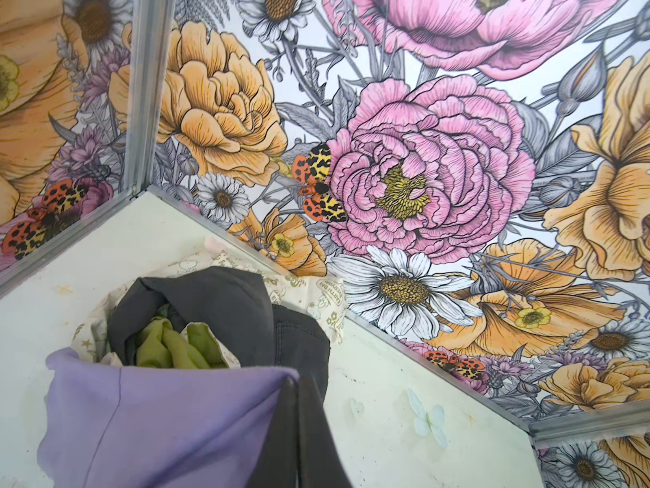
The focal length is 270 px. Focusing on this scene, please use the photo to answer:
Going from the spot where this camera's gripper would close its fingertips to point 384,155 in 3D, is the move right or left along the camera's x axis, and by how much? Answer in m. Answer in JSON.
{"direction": "right", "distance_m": 0.109}

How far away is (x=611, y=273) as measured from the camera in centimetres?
52.2

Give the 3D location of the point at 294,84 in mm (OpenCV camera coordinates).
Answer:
(-52, -244, 436)

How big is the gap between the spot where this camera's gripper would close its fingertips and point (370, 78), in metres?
0.432

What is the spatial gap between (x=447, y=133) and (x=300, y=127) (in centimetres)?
23.6

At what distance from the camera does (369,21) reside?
374mm

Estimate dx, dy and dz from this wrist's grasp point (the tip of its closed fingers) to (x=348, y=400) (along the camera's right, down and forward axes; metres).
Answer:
(0.053, 0.237, 0.455)

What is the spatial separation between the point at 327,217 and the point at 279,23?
31.7cm

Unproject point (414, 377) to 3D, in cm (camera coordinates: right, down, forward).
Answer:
(20.6, 29.3, 68.0)

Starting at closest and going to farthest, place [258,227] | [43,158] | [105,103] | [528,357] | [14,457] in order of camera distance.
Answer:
[14,457] → [43,158] → [105,103] → [258,227] → [528,357]

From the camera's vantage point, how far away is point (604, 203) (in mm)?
459

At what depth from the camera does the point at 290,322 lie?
19.60 inches

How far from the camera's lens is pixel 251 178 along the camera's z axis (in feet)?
1.814

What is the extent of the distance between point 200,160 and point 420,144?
429 millimetres

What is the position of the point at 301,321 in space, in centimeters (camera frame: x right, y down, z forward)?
(-4.8, 13.3, 51.4)

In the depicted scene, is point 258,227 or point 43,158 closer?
point 43,158

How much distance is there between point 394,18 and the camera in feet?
1.210

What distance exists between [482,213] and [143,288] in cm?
56.1

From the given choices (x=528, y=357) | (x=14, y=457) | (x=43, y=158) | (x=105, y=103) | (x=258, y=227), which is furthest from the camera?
(x=528, y=357)

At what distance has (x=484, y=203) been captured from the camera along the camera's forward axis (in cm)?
49.2

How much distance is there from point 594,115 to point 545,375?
22.17 inches

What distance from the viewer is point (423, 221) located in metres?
0.532

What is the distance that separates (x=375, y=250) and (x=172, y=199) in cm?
48.0

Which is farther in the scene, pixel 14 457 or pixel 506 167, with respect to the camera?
pixel 506 167

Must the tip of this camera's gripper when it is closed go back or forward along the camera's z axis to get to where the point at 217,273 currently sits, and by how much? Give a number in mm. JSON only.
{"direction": "forward", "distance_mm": 370}

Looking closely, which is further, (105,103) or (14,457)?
(105,103)

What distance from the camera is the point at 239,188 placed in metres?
0.573
